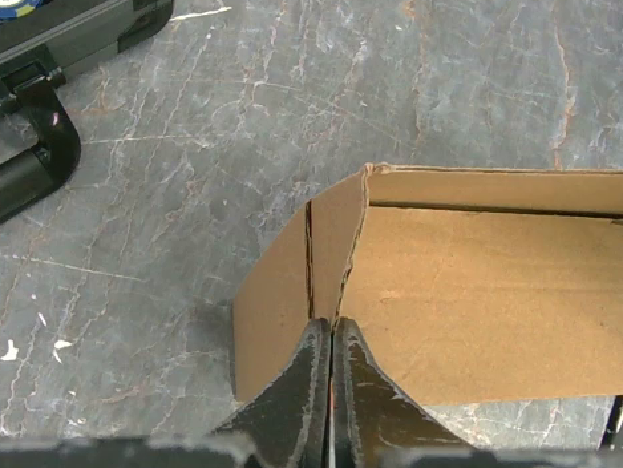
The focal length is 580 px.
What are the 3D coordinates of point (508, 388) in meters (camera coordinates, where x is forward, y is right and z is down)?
(0.170, 0.060, 0.047)

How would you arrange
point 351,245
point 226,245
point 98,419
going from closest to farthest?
point 351,245
point 98,419
point 226,245

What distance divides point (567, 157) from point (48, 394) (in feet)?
1.272

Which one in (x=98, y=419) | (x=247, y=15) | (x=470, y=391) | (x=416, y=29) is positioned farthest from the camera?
(x=416, y=29)

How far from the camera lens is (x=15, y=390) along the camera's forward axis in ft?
0.992

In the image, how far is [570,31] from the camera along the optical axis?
47.0cm

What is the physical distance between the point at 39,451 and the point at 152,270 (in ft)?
1.021

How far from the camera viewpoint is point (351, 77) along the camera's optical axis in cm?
40.5

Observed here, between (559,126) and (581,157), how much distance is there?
0.029 m

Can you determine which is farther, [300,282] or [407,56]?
[407,56]

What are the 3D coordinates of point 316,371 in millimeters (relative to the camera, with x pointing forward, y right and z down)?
(104, 1, 25)

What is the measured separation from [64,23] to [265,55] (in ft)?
0.432

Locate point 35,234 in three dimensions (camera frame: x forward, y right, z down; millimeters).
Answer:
(326, -153, 1)

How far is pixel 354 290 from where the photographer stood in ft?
0.544

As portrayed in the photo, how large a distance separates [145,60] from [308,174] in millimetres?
125

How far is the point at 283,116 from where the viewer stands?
0.383 meters

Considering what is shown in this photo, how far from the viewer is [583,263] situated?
185 mm

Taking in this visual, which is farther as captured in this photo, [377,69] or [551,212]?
[377,69]

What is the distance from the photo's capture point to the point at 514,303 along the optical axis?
17.6cm

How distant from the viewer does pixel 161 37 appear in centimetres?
37.8

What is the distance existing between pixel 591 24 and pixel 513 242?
389 millimetres

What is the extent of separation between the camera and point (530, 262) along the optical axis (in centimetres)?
18.1
